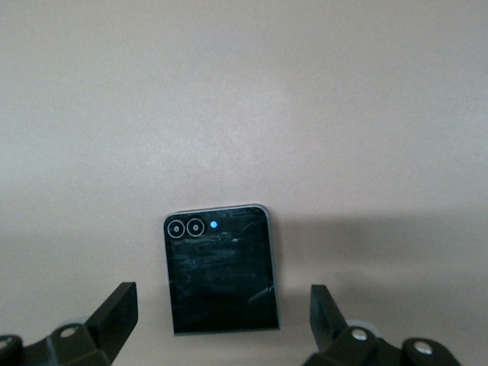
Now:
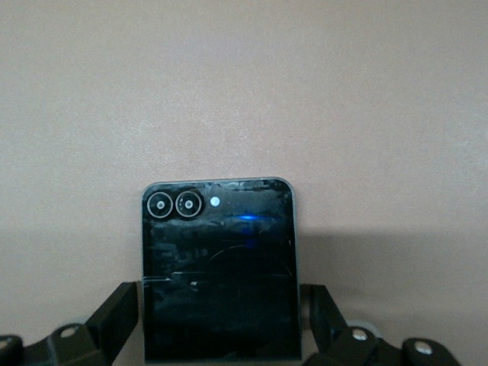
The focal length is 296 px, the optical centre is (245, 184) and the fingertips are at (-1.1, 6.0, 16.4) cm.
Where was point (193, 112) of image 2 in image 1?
[194, 157]
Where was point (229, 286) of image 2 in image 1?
[227, 282]
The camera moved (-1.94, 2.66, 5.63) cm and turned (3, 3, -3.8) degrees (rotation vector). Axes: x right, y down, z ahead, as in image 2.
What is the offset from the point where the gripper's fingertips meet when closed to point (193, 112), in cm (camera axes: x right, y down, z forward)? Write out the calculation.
Match in image 1: (194, 157)
Lens distortion: small
With the camera's turn undone = (194, 157) rotated by (-3, -3, 3.8) degrees = (180, 169)
Disparity in y = 169 - 112 = 57 px
Pixels from centre = 169 - 184 = -15 px
Depth = (focal length · move down - pixels from centre · move ahead) / disparity = (296 · 2.66 - (-15) · 5.63) / 57 = (787.36 - (-84.45)) / 57 = 871.81 / 57 = 15.3 cm
Right of the camera = (x - centre x) · depth / focal length = (193 - 245) · 15.3 / 296 = -2.7 cm
Down from the camera = (y - centre y) · depth / focal length = (112 - 184) · 15.3 / 296 = -3.7 cm
From the fingertips = (right, down, depth) - fingertips = (-2.7, -3.7, 15.3) - (-1.1, 6.0, 16.4) = (-1.6, -9.7, -1.1) cm
Between the fingers? no
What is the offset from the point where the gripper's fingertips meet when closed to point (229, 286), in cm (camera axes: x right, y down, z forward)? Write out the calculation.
Match in image 1: (227, 282)
Lens distortion: small
With the camera's turn undone = (227, 282) rotated by (-3, -3, 3.8) degrees = (204, 298)
Disparity in x = 204 - 229 = -25 px
Pixels from centre = 204 - 245 = -41 px
Depth = (focal length · move right - pixels from centre · move ahead) / disparity = (296 · (-1.94) - (-41) · 5.63) / (-25) = (-574.24 - (-230.83)) / (-25) = -343.41 / (-25) = 13.7 cm
Right of the camera = (x - centre x) · depth / focal length = (229 - 245) · 13.7 / 296 = -0.7 cm
Down from the camera = (y - centre y) · depth / focal length = (286 - 184) · 13.7 / 296 = 4.7 cm
From the fingertips = (right, down, depth) - fingertips = (-0.7, 4.7, 13.7) - (-1.1, 6.0, 16.4) = (0.4, -1.3, -2.7) cm
Between the fingers? maybe
